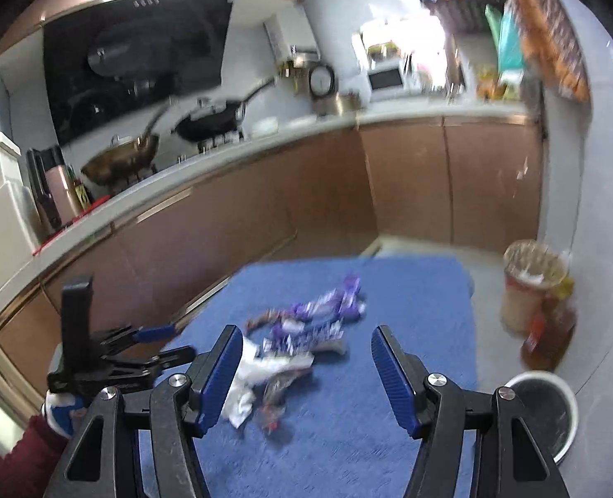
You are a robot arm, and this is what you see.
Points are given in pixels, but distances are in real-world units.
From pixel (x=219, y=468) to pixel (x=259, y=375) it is 15.6 cm.
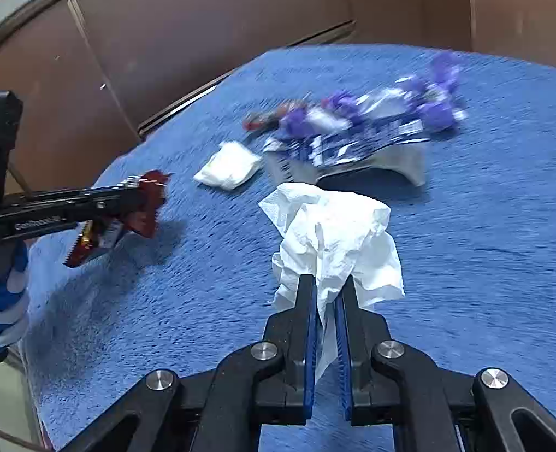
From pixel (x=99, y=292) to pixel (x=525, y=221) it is 36.5 cm.
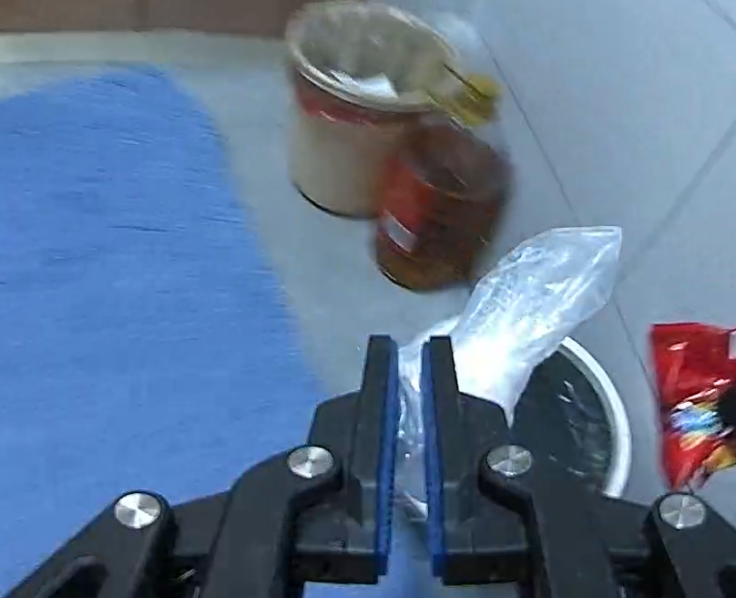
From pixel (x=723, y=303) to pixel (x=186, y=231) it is 41.8 cm.
